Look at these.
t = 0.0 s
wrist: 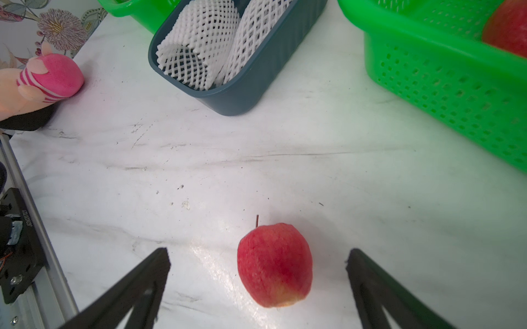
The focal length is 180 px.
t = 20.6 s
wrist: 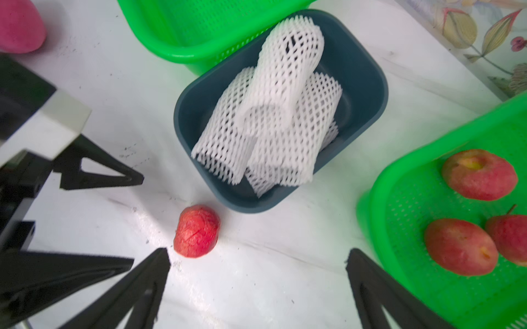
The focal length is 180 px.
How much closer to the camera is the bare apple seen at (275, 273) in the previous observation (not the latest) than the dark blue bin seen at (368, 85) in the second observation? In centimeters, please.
11.6

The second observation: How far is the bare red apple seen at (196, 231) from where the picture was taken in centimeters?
20.5

